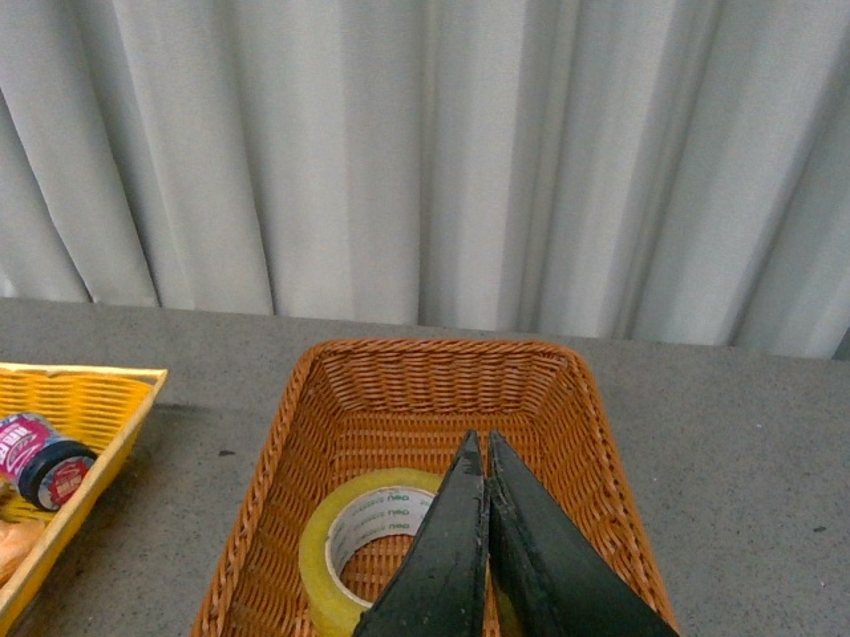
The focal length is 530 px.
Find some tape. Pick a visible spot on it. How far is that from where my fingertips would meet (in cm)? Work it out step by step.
Where the fingertips would meet: pixel (467, 443), depth ≈ 10.0 cm
Tape: pixel (385, 503), depth ≈ 34.4 cm
Ahead = object depth - fingertip depth = 34.4 - 10.0 = 24.4 cm
Right of the fingertips ≈ -3.4 cm
Down from the fingertips ≈ 9.4 cm
Distance = √(ahead² + right² + down²) = √(24.4² + (-3.4)² + 9.4²) = 26.4 cm
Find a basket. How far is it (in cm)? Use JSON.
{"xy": [373, 404], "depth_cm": 47.2}
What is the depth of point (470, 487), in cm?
8.1
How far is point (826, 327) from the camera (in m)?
0.558
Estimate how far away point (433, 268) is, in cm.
60.1
